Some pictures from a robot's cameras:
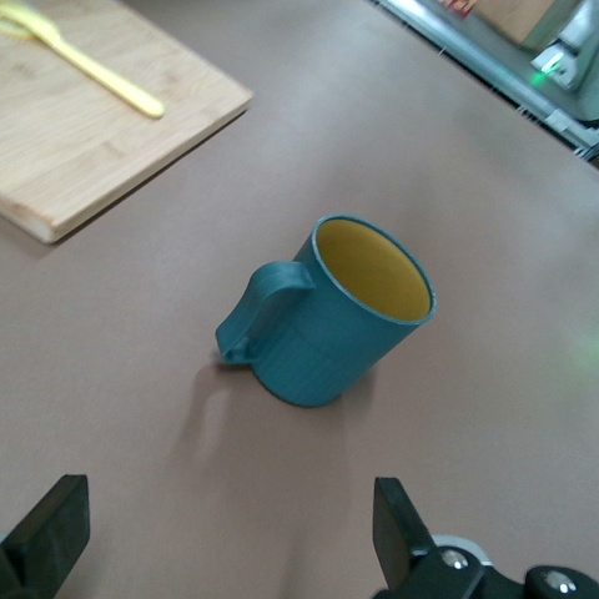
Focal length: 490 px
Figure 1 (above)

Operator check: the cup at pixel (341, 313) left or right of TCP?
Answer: right
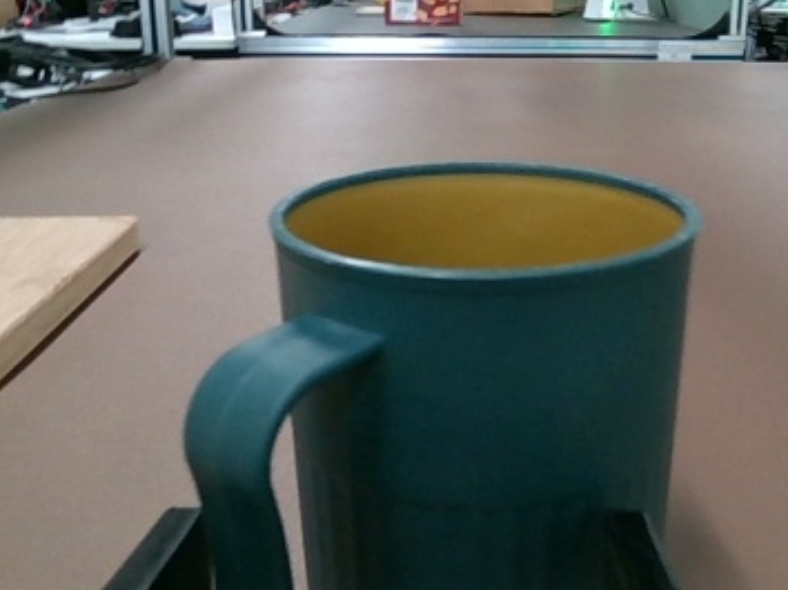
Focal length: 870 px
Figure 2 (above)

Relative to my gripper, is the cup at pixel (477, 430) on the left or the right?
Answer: right
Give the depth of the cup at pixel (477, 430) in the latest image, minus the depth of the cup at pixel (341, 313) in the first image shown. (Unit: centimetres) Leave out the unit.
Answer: -12.5
